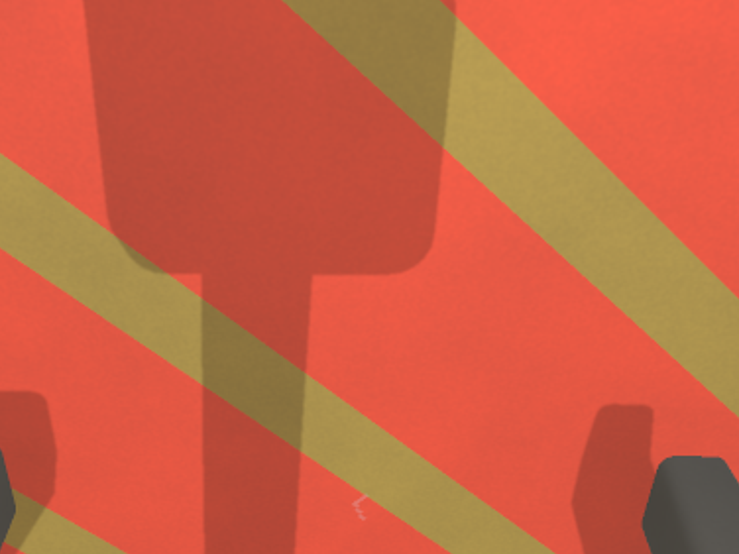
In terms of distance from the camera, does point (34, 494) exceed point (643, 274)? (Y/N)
Y
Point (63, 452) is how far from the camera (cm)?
around 14.5 cm
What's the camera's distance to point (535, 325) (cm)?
around 13.3 cm
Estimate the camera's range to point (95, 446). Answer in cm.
around 14.5 cm
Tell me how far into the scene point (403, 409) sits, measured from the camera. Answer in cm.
around 14.1 cm
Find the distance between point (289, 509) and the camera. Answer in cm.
around 15.4 cm
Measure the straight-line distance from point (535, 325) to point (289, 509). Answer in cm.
around 5.4 cm
